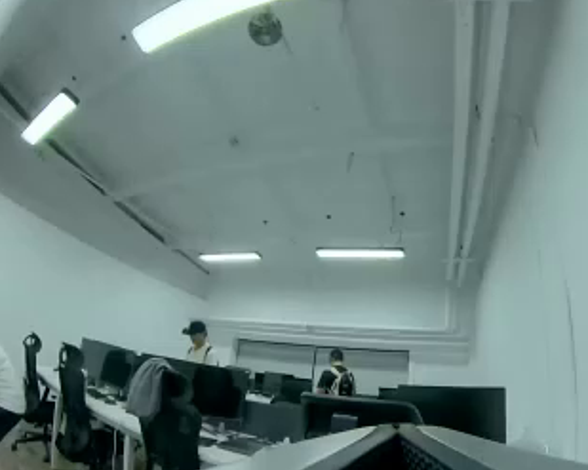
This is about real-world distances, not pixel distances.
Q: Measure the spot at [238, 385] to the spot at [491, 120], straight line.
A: around 8.3 feet
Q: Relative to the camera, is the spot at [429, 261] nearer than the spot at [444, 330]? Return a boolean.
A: false
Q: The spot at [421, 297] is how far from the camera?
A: around 13.9 feet
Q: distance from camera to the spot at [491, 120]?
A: around 5.0 feet
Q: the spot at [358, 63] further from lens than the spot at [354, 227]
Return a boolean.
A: false
